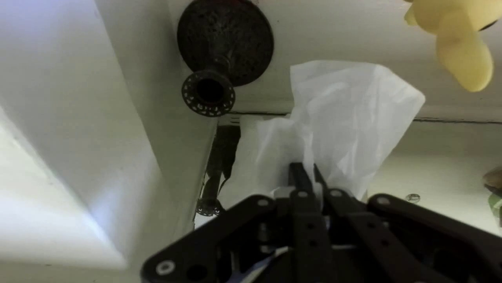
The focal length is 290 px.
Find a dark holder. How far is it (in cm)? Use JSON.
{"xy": [225, 38], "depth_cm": 27.9}
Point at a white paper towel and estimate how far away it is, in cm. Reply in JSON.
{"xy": [358, 105], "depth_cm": 16.3}
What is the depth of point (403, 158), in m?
0.366
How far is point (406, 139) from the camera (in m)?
0.346
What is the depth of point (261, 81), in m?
0.319
